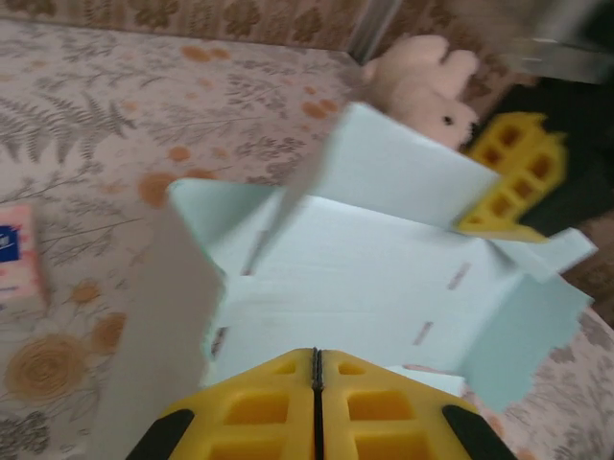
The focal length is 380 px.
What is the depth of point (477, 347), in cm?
25.5
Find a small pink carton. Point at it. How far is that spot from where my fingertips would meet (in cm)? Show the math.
Where the fingertips would meet: at (317, 367), depth ≈ 9.4 cm
Small pink carton: at (22, 289), depth ≈ 22.4 cm
Forward = object depth - fingertip depth = 22.4 - 9.4 = 13.0 cm
Right of the fingertips ≈ -17.6 cm
Down from the fingertips ≈ 0.2 cm
Straight-line distance = √(forward² + right² + down²) = √(13.0² + (-17.6)² + 0.2²) = 21.9 cm
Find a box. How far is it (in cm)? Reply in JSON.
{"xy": [343, 259], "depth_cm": 16.8}
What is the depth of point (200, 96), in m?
0.461
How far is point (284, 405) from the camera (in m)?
0.070
